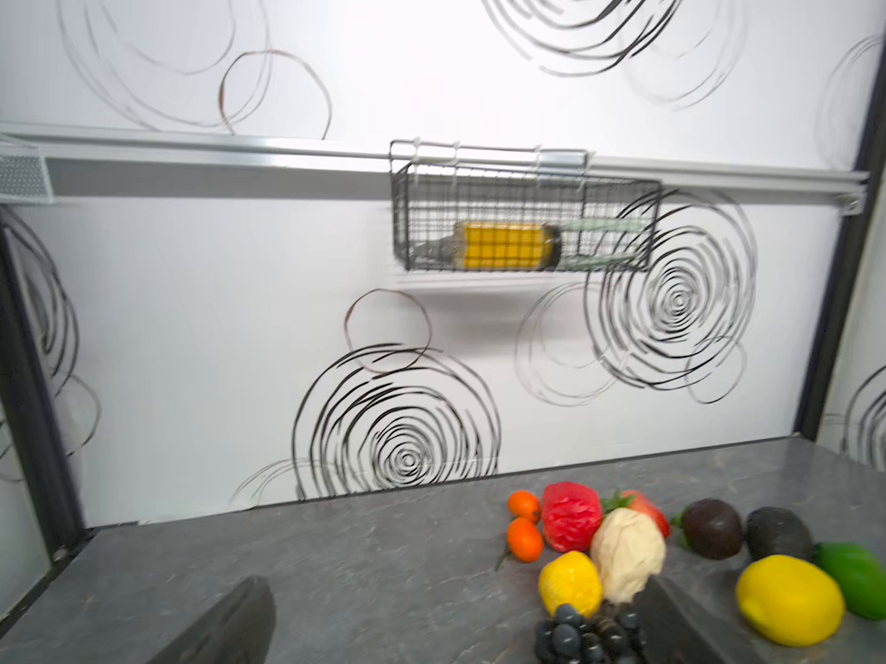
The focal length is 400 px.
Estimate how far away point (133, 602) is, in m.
0.393
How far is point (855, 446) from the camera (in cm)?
71.5
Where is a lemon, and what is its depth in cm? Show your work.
Location: (791, 601)
Edge pixels: (766, 636), (813, 565)
Span in the image = √((813 - 766)² + (636 - 565)²) = 85 px
Physical span ≈ 7.4 cm
Depth = focal length · physical span / span in the image = 400 · 7.4 / 85 = 34.8 cm
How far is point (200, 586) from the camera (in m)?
0.411
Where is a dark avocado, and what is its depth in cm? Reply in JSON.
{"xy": [775, 529], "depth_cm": 42.2}
